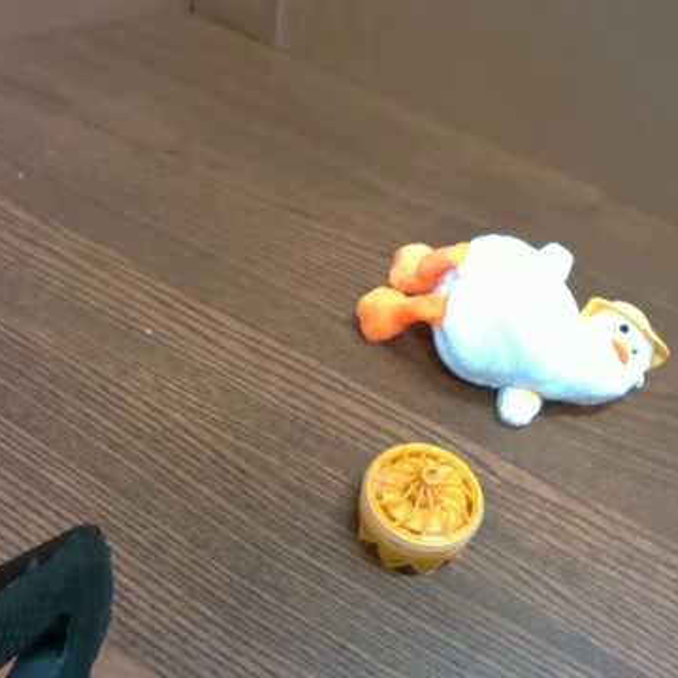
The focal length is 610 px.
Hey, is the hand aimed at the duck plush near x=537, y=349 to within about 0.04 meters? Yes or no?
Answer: No.
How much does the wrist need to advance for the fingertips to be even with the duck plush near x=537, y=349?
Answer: ~20.6 centimeters.
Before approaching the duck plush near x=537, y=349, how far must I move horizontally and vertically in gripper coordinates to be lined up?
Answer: Right by 6.3 centimeters / down by 6.8 centimeters.
